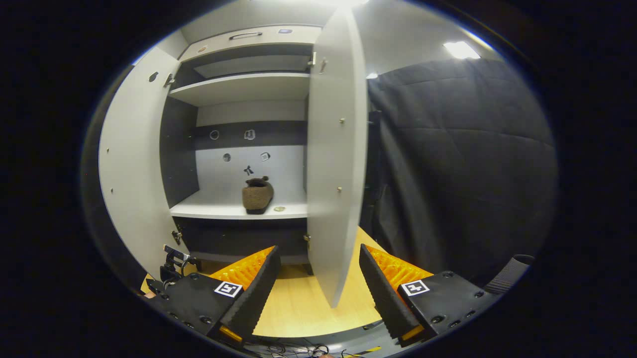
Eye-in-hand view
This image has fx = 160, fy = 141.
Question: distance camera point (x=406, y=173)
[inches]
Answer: roughly 34.0 inches

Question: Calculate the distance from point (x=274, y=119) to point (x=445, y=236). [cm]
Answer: roughly 107.6 centimeters

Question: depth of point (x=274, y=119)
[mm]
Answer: roughly 613 millimeters

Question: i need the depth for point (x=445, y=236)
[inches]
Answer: roughly 23.7 inches

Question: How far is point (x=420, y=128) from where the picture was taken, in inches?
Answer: roughly 28.8 inches

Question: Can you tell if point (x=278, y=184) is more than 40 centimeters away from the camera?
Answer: yes

